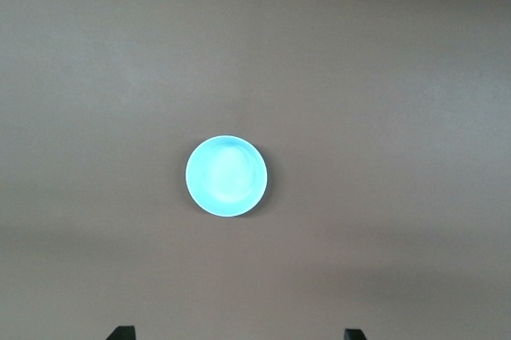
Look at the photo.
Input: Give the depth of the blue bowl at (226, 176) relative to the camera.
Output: About 55.8 cm.
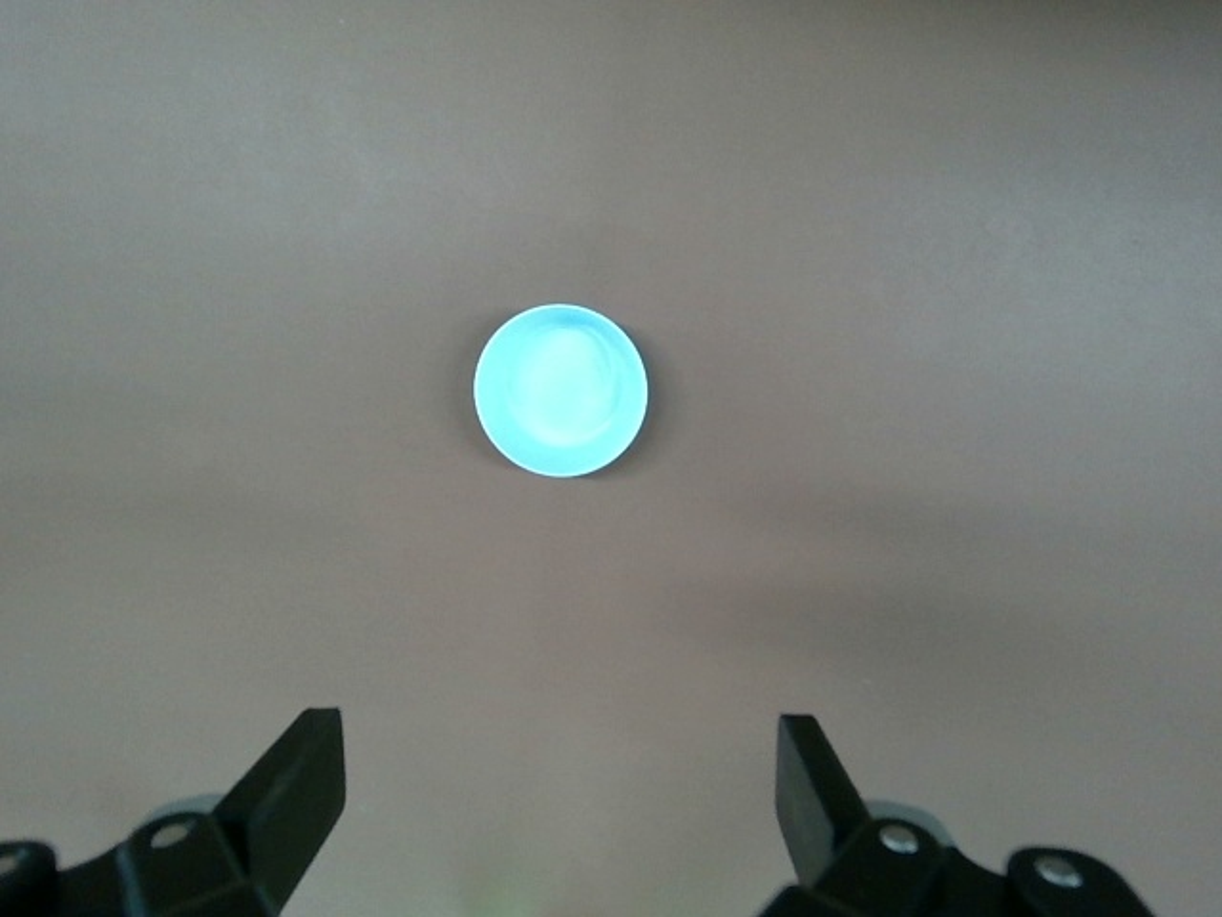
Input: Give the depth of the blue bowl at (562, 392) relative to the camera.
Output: About 54.9 cm.
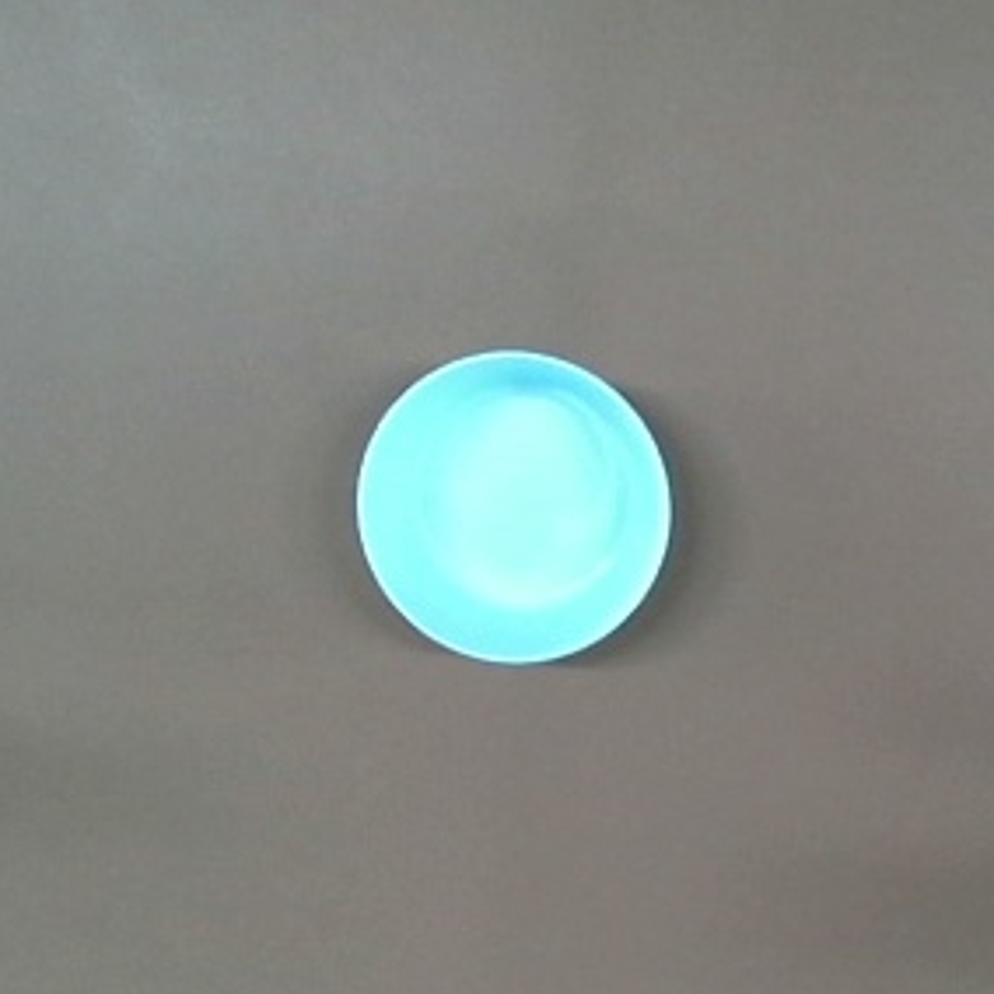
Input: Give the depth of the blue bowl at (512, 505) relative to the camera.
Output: About 55.5 cm.
